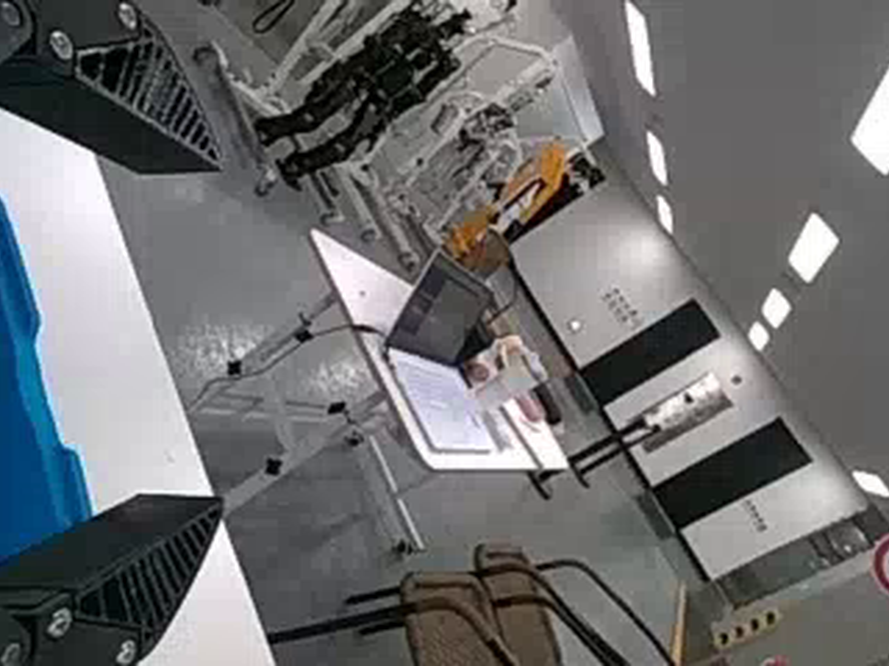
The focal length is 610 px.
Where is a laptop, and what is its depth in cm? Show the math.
Position in the image: (448, 301)
Endpoints: (436, 253), (443, 450)
Size in the image = sqrt((443 - 436)**2 + (450 - 253)**2) = 197 px
Physical size ~ 40.3 cm
Depth = focal length * physical size / size in the image = 610 * 40.3 / 197 = 124.8 cm
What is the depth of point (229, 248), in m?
2.57
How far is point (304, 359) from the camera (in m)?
2.62
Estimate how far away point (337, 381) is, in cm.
277.1
